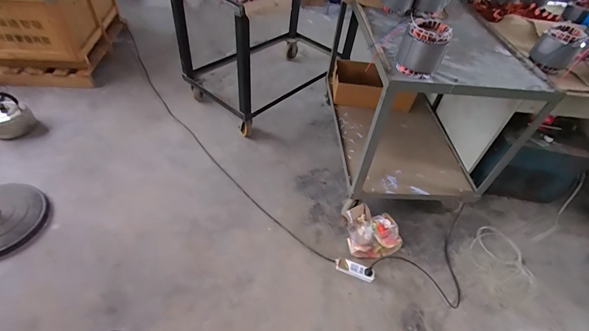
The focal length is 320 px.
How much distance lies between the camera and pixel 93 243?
4.991ft

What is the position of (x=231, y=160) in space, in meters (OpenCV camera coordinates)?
(-0.407, -0.034, 2.055)

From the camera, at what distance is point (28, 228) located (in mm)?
1541

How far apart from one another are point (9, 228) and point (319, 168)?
5.325 ft

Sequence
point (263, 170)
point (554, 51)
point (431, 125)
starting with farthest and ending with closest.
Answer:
1. point (431, 125)
2. point (263, 170)
3. point (554, 51)

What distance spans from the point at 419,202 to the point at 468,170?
0.348 m

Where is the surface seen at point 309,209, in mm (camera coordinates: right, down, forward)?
(85, 245, 1764)

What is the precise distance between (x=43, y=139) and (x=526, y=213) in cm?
306.7

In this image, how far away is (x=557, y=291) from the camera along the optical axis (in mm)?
1736

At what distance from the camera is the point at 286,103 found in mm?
2463

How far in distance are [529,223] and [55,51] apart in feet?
10.701

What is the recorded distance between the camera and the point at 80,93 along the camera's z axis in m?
2.261

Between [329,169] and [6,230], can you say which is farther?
[329,169]

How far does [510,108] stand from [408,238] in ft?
2.769

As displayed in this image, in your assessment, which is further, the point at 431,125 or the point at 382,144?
the point at 431,125

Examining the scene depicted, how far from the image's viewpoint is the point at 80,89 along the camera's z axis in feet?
7.512

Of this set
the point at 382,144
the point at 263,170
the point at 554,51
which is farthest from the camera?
the point at 263,170

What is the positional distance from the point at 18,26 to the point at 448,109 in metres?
2.773

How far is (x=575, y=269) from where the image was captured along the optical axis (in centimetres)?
172.7

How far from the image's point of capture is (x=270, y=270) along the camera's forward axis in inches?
59.90

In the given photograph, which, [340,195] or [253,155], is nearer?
[340,195]

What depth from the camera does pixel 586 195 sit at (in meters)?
1.971

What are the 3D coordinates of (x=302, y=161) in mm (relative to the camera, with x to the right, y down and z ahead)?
(48, -27, 2054)
